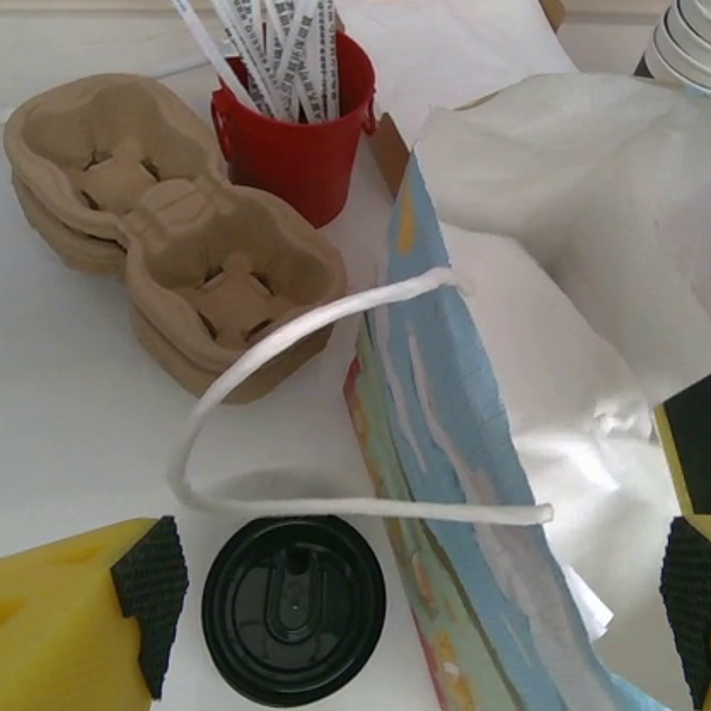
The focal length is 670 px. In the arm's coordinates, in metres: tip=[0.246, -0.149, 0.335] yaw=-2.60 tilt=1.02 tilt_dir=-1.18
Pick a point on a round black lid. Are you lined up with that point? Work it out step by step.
Round black lid: at (294, 609)
Going straight down, the gripper lands at: (291, 664)
Gap right in the image ≈ 0.000 m
Gap up in the image ≈ 0.025 m
Image right, in the arm's axes = (cos(yaw), sin(yaw)) = (cos(-2.60), sin(-2.60)) = (-0.857, -0.516)
Image up, in the arm's axes = (-sin(yaw), cos(yaw)) = (0.516, -0.857)
Move = gap right × image right + gap up × image up = 0.000 × (-0.857, -0.516) + 0.025 × (0.516, -0.857) = (0.013, -0.021) m
Goal = tip + move = (0.246, -0.149) + (0.013, -0.021) = (0.259, -0.170) m
Distance to move = √(0.013² + (-0.021)²) = 0.025 m
Lined up (within 0.02 m)? 0.025 ≥ 0.02, so no
